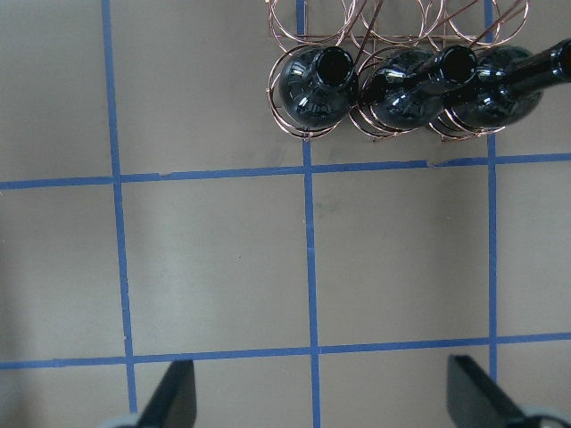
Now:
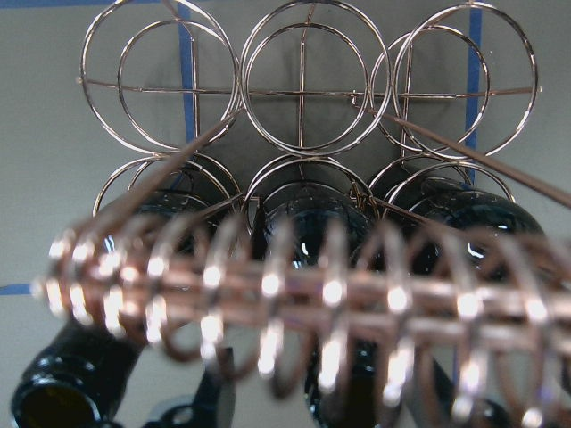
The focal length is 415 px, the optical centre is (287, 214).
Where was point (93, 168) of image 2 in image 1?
[235, 90]
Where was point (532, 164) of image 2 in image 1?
hidden
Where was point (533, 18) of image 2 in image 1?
out of view
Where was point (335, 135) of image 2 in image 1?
hidden
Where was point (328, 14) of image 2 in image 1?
out of view
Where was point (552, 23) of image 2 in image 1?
out of view
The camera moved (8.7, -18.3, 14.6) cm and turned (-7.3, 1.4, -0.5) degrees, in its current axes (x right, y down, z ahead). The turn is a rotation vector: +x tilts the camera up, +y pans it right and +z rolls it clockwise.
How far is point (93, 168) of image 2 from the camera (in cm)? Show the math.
Match in image 1: (235, 90)
Lens distortion: small
Corrected for the turn = (235, 90) rotated by (7.3, -1.4, 0.5) degrees = (223, 29)
Shift in y = 29 - 168 = -139 px
Pixels from centre = 29 - 214 = -185 px
Depth = (focal length * move down - pixels from centre * move ahead) / shift = (415 * (-18.3) - (-185) * 14.6) / (-139) = (-7594.5 - (-2701)) / (-139) = -4893.5 / (-139) = 35.2 cm
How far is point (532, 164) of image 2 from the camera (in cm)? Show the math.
Match in image 1: hidden, so can't triangulate
Estimated depth ≈ 36.0 cm
